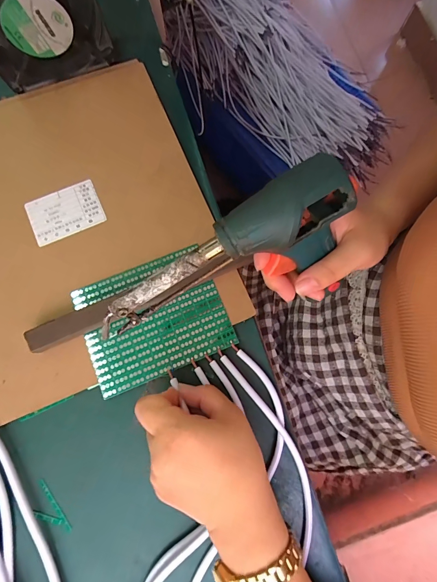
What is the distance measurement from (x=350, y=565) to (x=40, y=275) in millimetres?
949

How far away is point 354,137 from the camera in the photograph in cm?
82.3

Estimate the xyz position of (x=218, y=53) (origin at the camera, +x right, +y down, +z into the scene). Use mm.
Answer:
(3, -643, 829)

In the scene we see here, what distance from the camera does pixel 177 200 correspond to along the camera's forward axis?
1.057 ft

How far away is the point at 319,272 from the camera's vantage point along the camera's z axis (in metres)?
0.234

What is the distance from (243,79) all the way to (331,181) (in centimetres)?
84.2

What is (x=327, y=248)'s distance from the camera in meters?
0.237

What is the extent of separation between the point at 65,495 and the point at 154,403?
12.9 centimetres

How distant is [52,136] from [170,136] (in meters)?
0.123

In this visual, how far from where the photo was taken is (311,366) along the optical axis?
0.365 meters

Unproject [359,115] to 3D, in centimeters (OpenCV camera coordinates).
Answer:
(39.3, -48.8, 83.3)

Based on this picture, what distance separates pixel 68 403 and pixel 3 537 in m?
0.111

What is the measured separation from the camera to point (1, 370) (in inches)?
11.61

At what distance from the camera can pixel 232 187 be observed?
3.060 ft

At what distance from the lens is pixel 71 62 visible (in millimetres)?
344

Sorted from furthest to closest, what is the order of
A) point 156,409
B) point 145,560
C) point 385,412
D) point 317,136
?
point 317,136 > point 385,412 > point 145,560 > point 156,409

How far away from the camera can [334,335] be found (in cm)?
34.7

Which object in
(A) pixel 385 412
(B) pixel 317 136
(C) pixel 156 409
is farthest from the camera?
(B) pixel 317 136

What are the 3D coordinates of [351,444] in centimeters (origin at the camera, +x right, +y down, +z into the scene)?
(16.2, 18.5, 37.6)

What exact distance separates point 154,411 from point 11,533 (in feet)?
0.566

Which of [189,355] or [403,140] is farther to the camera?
[403,140]

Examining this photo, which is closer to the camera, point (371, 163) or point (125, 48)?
point (125, 48)

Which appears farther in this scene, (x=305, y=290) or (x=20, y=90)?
(x=20, y=90)
